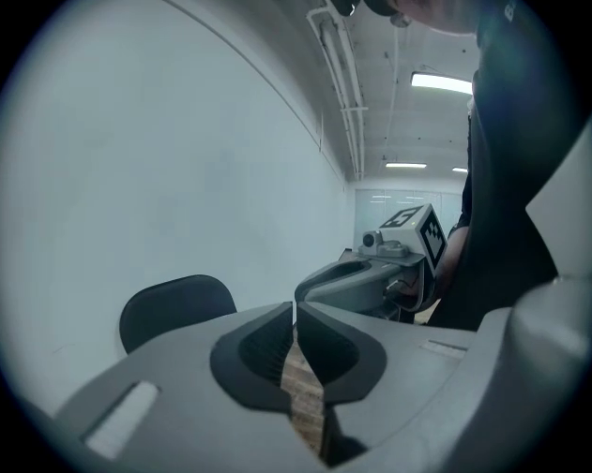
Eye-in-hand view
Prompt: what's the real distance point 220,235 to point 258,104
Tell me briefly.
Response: Somewhere around 83.4 cm.

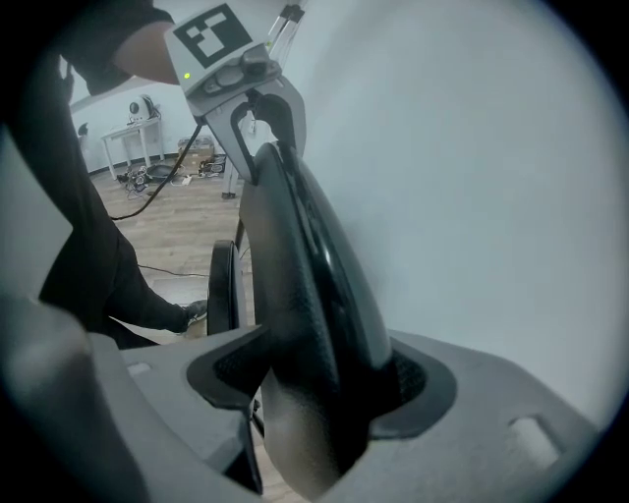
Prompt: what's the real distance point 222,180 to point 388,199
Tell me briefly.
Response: Somewhere around 229.1 cm.

